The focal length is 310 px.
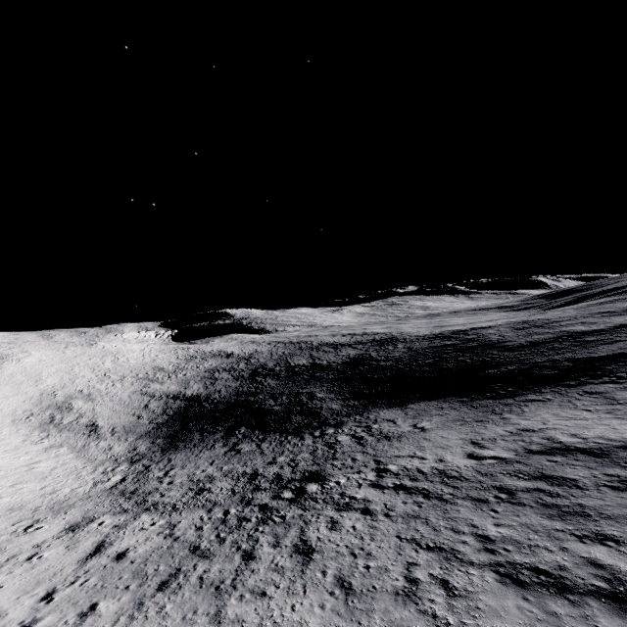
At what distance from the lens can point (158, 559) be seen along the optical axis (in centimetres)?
1239

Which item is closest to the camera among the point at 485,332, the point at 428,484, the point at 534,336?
the point at 428,484

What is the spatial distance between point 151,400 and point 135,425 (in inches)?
346

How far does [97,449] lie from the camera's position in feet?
132

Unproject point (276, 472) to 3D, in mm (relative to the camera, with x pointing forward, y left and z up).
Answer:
(21750, 2549, -11045)

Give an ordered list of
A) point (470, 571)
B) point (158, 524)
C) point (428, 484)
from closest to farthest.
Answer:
point (470, 571)
point (428, 484)
point (158, 524)

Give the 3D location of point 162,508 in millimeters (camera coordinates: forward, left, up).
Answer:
(19281, 9309, -12021)

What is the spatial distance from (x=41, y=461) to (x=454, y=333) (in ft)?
222

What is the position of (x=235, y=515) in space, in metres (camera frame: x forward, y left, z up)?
(15.66, 3.89, -10.10)

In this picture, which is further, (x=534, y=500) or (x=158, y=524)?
(x=158, y=524)

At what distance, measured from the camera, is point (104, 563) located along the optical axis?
42.6 ft

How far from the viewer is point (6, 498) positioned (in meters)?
25.9

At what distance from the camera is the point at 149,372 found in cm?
6994

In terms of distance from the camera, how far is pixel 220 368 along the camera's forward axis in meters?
71.9

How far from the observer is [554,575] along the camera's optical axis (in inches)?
281

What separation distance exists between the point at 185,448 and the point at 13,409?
110 ft

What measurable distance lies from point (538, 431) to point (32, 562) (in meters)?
25.4

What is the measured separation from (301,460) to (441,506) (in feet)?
43.7

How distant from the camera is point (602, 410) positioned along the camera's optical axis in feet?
56.2

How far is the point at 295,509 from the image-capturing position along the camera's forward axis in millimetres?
14656

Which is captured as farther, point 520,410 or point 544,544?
point 520,410

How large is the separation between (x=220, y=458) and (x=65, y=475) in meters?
16.9

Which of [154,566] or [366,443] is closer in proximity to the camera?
[154,566]
